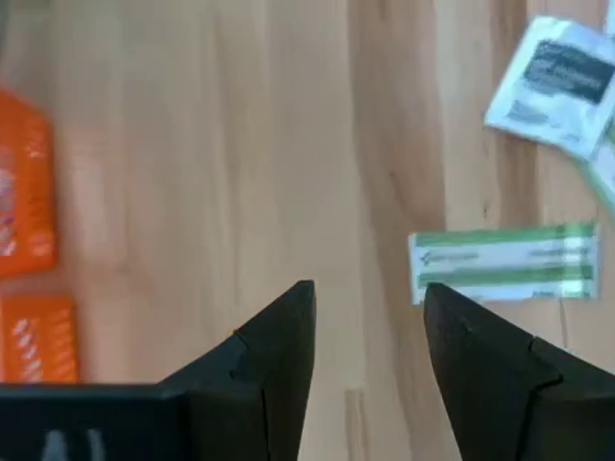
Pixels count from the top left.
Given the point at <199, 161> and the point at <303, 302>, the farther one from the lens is the point at <199, 161>.
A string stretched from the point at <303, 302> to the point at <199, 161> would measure 161 mm.
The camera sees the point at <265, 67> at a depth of 222 mm.
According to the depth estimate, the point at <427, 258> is 199 mm from the camera.
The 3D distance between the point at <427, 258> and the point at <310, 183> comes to 70 mm.
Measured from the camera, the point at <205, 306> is 229 mm away.
